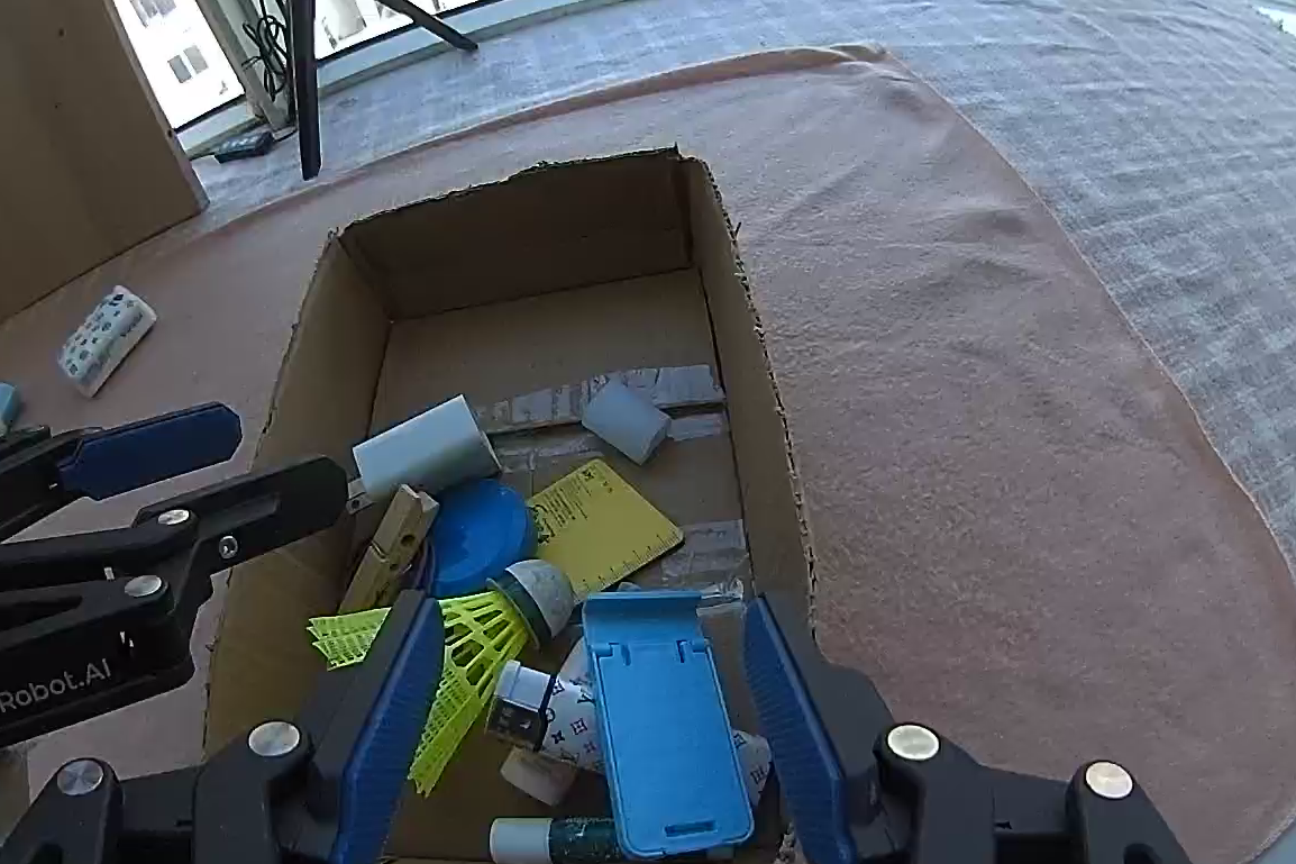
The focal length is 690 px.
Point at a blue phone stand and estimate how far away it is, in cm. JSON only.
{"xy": [667, 727], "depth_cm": 16.7}
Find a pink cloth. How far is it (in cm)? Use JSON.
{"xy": [982, 435], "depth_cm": 23.6}
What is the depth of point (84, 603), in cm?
8.9
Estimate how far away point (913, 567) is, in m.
0.215
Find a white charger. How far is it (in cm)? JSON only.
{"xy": [426, 448], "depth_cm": 24.1}
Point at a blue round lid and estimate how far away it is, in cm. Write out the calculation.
Position in the image: (482, 536)
Edge pixels: (429, 555), (529, 513)
Apparent span = sqrt((529 - 429)**2 + (555 - 513)**2) = 108 px
Real span ~ 3.8 cm
Depth = focal length * real span / apparent span = 690 * 3.8 / 108 = 24.3 cm
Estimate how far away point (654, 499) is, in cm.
24.9
